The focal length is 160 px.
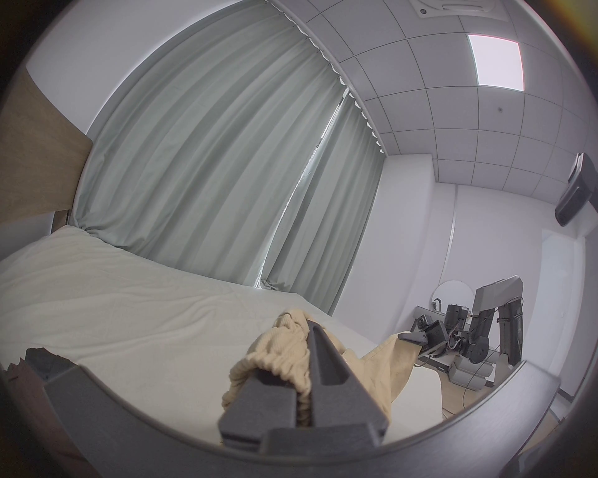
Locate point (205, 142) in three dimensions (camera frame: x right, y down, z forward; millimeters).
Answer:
(-592, -616, 847)

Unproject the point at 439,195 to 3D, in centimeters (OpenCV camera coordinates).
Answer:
(247.0, -76.9, 222.3)

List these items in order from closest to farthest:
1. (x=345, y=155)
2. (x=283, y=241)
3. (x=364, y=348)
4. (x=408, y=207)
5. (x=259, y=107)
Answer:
1. (x=364, y=348)
2. (x=259, y=107)
3. (x=283, y=241)
4. (x=345, y=155)
5. (x=408, y=207)

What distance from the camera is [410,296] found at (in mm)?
2071

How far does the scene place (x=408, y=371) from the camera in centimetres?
20.2

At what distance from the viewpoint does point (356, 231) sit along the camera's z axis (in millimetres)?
2157

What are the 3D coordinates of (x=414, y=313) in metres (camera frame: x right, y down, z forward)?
(1.566, 1.003, 1.772)

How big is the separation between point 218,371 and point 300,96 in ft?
6.146

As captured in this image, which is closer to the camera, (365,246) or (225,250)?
(225,250)

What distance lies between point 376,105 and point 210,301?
2.724m

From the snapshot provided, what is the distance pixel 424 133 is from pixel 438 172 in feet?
2.853

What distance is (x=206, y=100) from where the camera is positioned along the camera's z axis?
0.761 metres

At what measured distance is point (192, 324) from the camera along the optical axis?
48.6 centimetres

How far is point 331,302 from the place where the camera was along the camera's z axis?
6.805ft

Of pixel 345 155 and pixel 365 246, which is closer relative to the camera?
pixel 345 155

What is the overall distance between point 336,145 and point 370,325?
221.0 cm

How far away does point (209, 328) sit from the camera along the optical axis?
52.2 centimetres

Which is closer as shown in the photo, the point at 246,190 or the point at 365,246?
the point at 246,190

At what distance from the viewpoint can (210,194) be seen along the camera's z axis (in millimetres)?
963

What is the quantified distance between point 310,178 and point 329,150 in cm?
42.1

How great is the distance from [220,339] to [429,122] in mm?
2909

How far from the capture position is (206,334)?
0.475 meters

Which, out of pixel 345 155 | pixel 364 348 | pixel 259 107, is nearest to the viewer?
pixel 364 348
